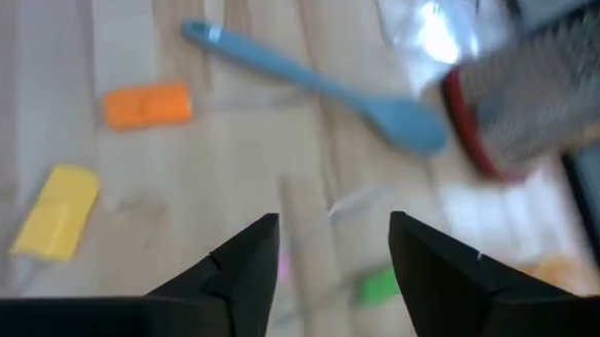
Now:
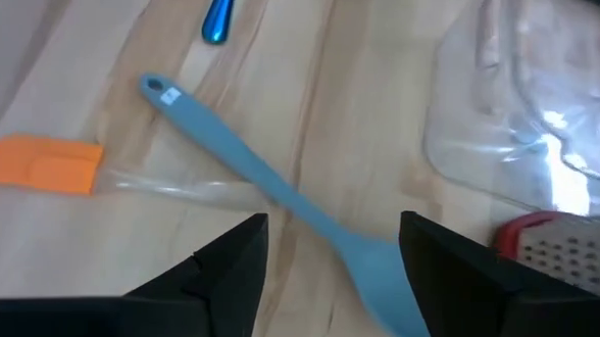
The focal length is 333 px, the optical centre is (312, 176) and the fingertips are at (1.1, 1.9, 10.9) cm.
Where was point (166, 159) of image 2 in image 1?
[227, 80]
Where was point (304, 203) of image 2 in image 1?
[326, 80]
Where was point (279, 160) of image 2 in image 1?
[298, 55]
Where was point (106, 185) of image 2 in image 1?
[197, 109]
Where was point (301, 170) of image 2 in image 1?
[315, 61]
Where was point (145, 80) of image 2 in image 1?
[188, 25]
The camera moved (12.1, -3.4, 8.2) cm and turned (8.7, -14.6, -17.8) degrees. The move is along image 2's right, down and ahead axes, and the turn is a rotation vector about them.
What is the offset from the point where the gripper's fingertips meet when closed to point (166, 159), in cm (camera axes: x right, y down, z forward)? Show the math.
Same point in image 1: (227, 80)
Lens distortion: small
Corrected for the turn = (227, 80) rotated by (-8.7, 14.6, 17.8) degrees = (338, 126)
Shift in x = 338 - 166 = 172 px
Pixels from centre = 338 - 312 = 26 px
Depth = (focal length · move right - pixels from centre · move ahead) / shift = (333 · 12.1 - 26 · 8.2) / 172 = (4029.3 - 213.2) / 172 = 3816.1 / 172 = 22.2 cm
Right of the camera = (x - centre x) · depth / focal length = (166 - 312) · 22.2 / 333 = -9.7 cm
Down from the camera = (y - centre y) · depth / focal length = (159 - 176) · 22.2 / 333 = -1.1 cm
Offset = (right, down, depth) - fingertips = (-9.7, -1.1, 22.2) - (1.1, 1.9, 10.9) = (-10.8, -3.0, 11.3) cm
Is that point where the fingertips would close? no
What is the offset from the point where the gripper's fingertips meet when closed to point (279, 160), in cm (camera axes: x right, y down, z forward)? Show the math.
Same point in image 1: (298, 55)
Lens distortion: small
Corrected for the turn = (298, 55) rotated by (-8.7, 14.6, 17.8) degrees = (412, 121)
Shift in x = 412 - 279 = 133 px
Pixels from centre = 412 - 312 = 100 px
Depth = (focal length · move right - pixels from centre · move ahead) / shift = (333 · 12.1 - 100 · 8.2) / 133 = (4029.3 - 820) / 133 = 3209.3 / 133 = 24.1 cm
Right of the camera = (x - centre x) · depth / focal length = (279 - 312) · 24.1 / 333 = -2.4 cm
Down from the camera = (y - centre y) · depth / focal length = (160 - 176) · 24.1 / 333 = -1.2 cm
Offset = (right, down, depth) - fingertips = (-2.4, -1.2, 24.1) - (1.1, 1.9, 10.9) = (-3.5, -3.1, 13.2) cm
Is that point where the fingertips would close? no
